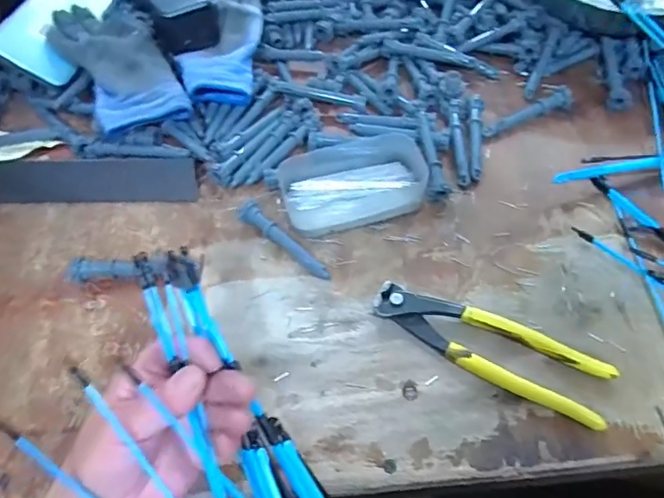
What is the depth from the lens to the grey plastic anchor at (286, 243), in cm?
41.2
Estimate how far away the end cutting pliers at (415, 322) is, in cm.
36.2
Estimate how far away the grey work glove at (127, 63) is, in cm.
50.4
